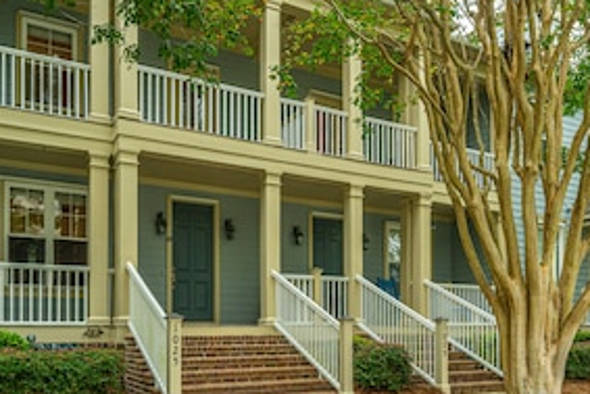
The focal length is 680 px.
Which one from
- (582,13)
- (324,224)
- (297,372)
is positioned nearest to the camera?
(582,13)

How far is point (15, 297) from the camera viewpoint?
1038 centimetres

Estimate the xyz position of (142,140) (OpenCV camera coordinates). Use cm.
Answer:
(-230, -85, 1030)

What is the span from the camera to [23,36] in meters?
11.0

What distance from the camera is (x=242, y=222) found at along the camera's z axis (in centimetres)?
1335

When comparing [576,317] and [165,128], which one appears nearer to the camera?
[576,317]

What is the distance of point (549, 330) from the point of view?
285 inches

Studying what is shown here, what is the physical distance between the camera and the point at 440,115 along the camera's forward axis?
770 centimetres

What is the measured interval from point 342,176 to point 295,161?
1089 millimetres

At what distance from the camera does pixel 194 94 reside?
37.3ft

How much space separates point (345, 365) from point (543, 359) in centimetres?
291

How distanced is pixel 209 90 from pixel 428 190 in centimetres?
493

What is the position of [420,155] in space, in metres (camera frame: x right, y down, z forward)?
(2.54, -0.84, 13.79)

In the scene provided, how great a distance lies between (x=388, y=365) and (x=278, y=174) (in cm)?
370

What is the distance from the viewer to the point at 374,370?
9.88 meters

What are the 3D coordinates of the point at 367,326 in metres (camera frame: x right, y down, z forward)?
(1.28, 2.28, 11.89)

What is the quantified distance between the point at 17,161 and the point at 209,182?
11.1 feet

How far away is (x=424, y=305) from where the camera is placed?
42.3 feet

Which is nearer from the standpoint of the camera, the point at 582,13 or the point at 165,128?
the point at 582,13

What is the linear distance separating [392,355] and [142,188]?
535 centimetres

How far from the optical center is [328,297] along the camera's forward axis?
1259cm

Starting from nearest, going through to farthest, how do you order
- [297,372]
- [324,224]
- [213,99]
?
[297,372] → [213,99] → [324,224]

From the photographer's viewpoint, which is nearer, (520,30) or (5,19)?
(520,30)
